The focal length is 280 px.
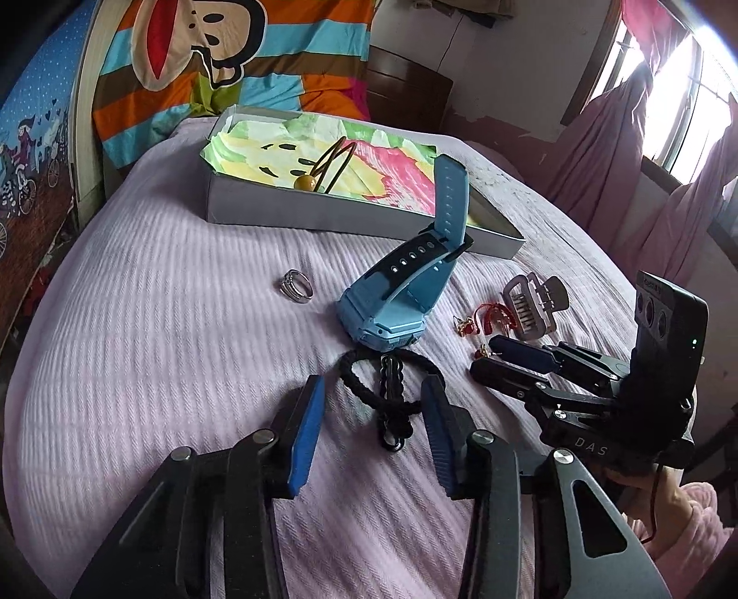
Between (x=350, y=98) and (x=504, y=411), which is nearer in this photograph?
(x=504, y=411)

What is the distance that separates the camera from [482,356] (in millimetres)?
183

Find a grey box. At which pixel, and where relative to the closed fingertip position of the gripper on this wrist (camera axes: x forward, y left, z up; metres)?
(323, 217), offset (0.056, 0.032, 0.099)

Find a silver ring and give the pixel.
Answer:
(296, 286)

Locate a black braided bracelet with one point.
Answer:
[392,392]

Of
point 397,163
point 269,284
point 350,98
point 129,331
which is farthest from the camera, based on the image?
point 350,98

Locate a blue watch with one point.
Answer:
(406, 286)

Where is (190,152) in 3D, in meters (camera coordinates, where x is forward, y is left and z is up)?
(0.246, 0.213, 0.187)

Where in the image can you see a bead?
[305,184]

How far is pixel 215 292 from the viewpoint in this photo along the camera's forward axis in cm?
11.7

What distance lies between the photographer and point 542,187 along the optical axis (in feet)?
3.374

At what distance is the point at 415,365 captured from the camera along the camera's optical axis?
153mm

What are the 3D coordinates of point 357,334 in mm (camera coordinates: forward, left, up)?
(143, 7, -12)

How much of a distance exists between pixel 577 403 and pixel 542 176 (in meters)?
1.308

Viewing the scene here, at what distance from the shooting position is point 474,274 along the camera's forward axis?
246 millimetres

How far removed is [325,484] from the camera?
0.086 meters

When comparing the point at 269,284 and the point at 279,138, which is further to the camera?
the point at 279,138

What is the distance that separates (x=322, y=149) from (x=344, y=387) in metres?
0.317

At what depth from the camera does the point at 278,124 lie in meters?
0.305

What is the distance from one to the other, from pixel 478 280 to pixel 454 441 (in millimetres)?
193

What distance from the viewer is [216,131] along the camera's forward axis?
0.637 ft

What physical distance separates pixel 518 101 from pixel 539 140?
0.312 meters
